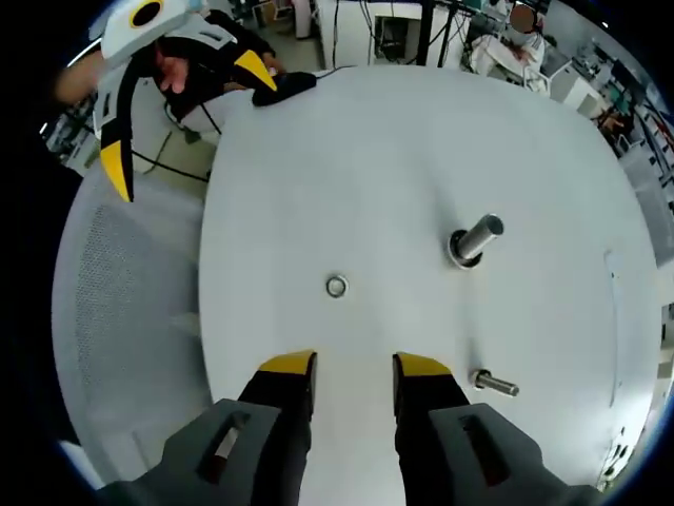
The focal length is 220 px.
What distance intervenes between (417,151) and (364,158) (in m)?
0.06

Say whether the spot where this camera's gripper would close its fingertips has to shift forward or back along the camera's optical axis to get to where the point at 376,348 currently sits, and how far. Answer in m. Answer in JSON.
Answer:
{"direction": "forward", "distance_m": 0.044}

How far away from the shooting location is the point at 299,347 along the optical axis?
0.17 meters

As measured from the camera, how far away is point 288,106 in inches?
10.71

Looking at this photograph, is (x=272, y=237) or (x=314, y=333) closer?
(x=314, y=333)

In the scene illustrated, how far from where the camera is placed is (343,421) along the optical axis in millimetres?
151

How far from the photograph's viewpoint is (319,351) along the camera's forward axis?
0.564 ft

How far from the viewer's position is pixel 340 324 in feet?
0.58

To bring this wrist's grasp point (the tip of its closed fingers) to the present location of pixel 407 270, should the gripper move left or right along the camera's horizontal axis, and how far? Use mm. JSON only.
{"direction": "right", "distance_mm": 49}

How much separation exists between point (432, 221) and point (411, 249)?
3.7 centimetres

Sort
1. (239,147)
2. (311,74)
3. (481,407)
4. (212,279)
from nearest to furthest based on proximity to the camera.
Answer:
(481,407) < (212,279) < (239,147) < (311,74)

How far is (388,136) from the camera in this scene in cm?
23.8

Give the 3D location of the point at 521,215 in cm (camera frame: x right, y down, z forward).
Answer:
(20.4, -4.8, 19.7)

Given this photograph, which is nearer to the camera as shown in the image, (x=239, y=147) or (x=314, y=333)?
(x=314, y=333)

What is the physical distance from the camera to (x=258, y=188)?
226 millimetres

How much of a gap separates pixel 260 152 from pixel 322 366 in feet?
0.82

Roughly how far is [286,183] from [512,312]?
10.45 inches

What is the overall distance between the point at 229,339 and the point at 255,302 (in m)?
0.05

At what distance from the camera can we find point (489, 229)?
0.12 meters

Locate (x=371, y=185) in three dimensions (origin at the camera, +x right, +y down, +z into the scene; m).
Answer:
(0.026, -0.072, 0.217)

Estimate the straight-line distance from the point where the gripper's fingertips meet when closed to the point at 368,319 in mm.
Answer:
55

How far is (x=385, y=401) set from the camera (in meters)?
0.15

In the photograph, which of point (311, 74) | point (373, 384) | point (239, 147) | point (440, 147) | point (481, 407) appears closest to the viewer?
point (481, 407)

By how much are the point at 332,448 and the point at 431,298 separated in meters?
0.16

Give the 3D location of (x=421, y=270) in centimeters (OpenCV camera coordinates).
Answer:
(6.6, 1.2, 18.7)

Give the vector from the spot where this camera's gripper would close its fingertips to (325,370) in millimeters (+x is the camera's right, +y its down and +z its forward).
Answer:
(-20, 31, 41)
